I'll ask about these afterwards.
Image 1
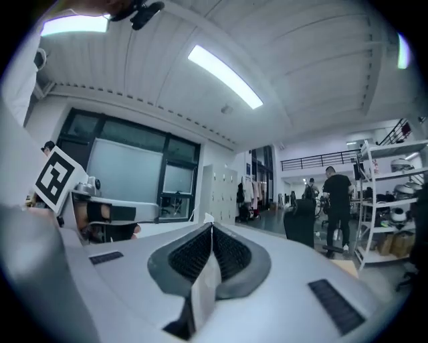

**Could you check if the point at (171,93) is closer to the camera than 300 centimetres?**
Yes.

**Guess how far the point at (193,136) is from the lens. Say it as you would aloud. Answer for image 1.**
Two hundred forty-eight centimetres.

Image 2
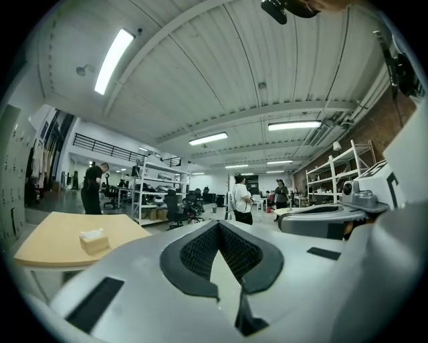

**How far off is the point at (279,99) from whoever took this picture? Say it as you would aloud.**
One hundred fifty-three centimetres.

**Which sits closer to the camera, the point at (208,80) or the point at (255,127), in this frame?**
The point at (208,80).

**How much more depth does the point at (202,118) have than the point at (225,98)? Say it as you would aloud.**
Fifty-five centimetres.

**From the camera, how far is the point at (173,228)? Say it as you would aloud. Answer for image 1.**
One hundred eighty-eight centimetres.

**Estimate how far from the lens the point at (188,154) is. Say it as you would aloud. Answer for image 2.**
Four hundred fifty-seven centimetres.

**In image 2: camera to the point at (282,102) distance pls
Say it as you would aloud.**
One hundred fifty-nine centimetres.

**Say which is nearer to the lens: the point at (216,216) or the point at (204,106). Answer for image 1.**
The point at (204,106).

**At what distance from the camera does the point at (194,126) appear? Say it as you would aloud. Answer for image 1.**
Two hundred thirty-five centimetres.

